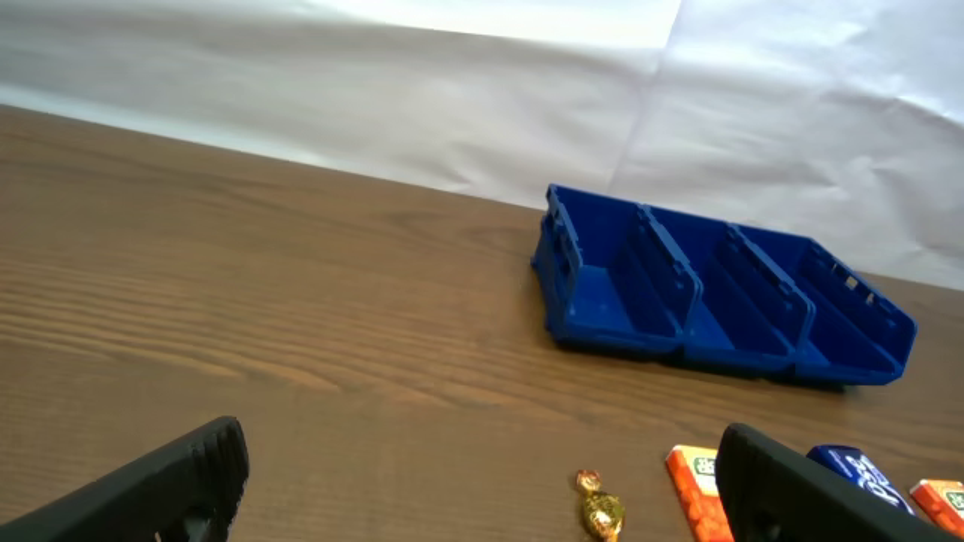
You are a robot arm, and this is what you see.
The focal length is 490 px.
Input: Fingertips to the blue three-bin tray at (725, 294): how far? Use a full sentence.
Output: Measured from the fingertips, the blue three-bin tray at (725, 294) is 44.5 cm away.
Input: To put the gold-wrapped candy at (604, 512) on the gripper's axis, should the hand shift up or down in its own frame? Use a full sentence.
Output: For pointing at the gold-wrapped candy at (604, 512), the required vertical shift in the end effector's frame is down.
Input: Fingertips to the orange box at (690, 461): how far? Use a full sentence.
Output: Measured from the fingertips, the orange box at (690, 461) is 26.1 cm away.
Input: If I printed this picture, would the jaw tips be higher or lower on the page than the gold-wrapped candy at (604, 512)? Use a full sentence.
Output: The jaw tips are higher in the picture.
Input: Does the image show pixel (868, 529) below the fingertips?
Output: Yes.
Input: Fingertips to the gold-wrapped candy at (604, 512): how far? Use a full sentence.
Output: Measured from the fingertips, the gold-wrapped candy at (604, 512) is 20.9 cm away.
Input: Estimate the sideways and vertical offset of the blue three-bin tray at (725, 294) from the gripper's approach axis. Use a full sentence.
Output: To center the blue three-bin tray at (725, 294) on the tool axis, the gripper moves 22.2 cm to the right and 15.4 cm down.
